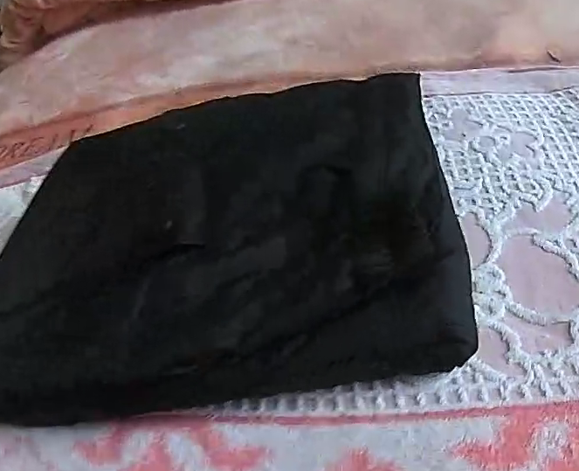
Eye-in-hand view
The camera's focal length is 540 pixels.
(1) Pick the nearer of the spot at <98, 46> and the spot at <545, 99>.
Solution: the spot at <545, 99>
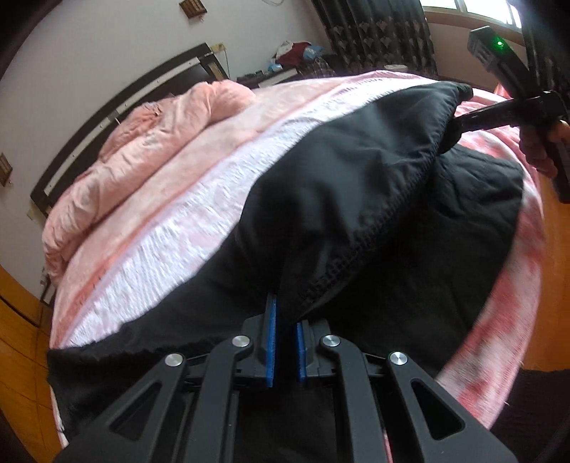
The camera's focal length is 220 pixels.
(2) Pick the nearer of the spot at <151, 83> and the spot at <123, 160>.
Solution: the spot at <123, 160>
